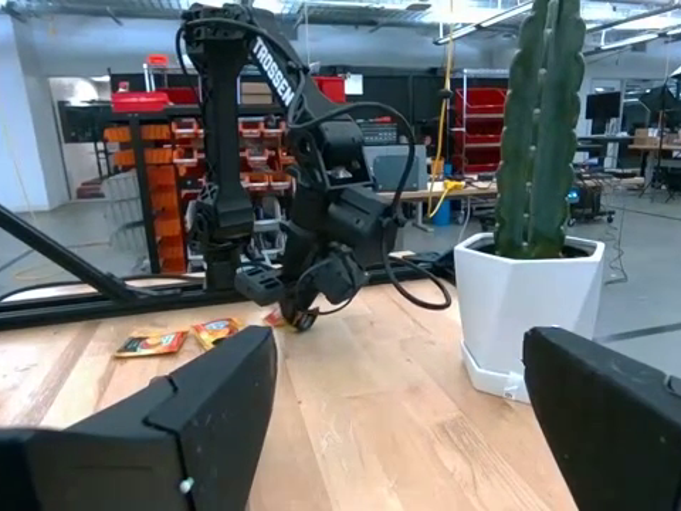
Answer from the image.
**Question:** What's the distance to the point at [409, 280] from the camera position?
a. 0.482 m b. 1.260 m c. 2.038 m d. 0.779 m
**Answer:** d.

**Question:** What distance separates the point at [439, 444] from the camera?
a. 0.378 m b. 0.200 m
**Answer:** a.

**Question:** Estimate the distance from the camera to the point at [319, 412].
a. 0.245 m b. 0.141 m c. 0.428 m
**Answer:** c.

